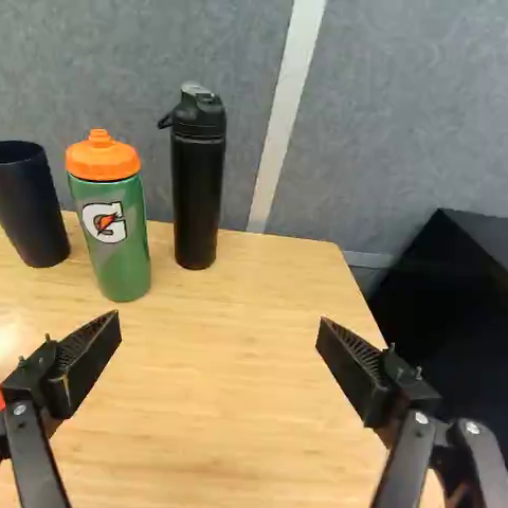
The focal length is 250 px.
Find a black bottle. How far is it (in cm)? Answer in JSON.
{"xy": [197, 189], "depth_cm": 33.7}
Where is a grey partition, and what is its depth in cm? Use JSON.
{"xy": [411, 118], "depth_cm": 40.7}
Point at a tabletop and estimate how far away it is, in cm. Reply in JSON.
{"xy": [241, 423], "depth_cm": 26.7}
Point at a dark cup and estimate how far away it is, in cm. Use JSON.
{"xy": [32, 204], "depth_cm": 33.4}
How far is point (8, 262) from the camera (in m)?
0.402
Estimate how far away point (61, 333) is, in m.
0.322
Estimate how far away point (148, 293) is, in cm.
38.6
